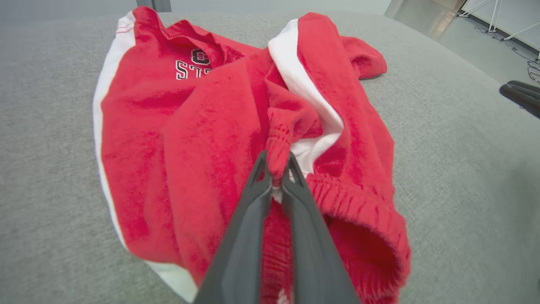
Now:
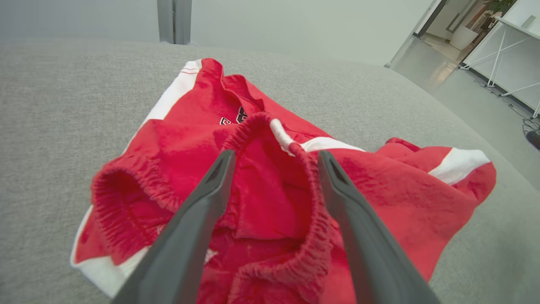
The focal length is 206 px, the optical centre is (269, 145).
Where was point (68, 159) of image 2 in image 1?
[63, 116]
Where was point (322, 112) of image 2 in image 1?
hidden
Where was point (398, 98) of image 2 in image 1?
[395, 40]
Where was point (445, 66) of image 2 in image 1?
[444, 16]
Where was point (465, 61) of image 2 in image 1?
[463, 8]
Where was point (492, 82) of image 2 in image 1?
[493, 26]
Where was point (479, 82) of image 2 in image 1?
[479, 28]
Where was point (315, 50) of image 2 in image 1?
[304, 9]
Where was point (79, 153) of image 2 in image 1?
[74, 110]
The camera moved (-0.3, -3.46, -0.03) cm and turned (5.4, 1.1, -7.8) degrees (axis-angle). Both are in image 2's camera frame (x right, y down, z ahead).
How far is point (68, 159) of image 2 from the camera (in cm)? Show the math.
Same point in image 1: (63, 116)
Lens distortion: too large to triangulate
Depth by eye ≈ 12.9 cm
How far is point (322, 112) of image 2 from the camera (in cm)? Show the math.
Same point in image 1: hidden, so can't triangulate
Depth by eye ≈ 26.0 cm
